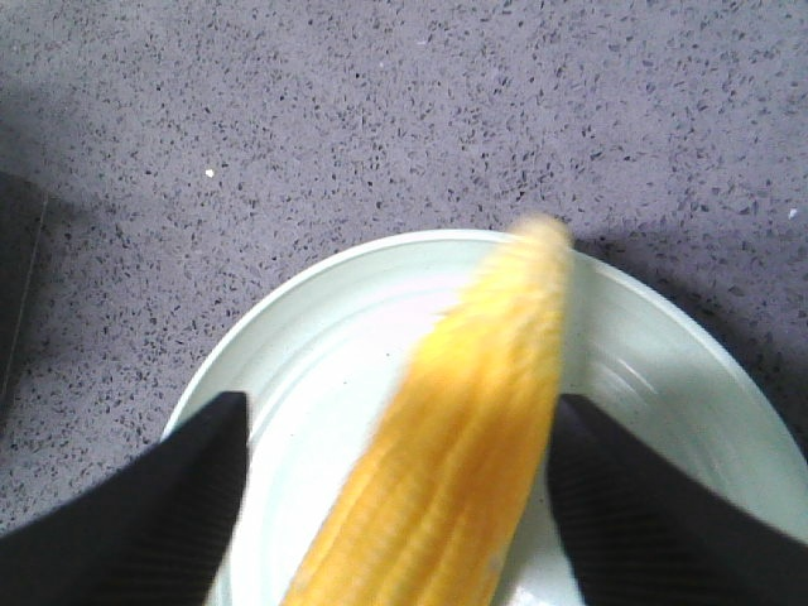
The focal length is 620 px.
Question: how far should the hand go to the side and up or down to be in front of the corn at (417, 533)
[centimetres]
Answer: 0.3 cm right and 3.5 cm down

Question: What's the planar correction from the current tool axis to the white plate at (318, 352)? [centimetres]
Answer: 2.8 cm left and 2.7 cm down

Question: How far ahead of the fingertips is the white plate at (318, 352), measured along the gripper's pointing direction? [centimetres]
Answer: around 8.9 cm

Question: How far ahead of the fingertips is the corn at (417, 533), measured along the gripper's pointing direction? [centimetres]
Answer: around 1.3 cm

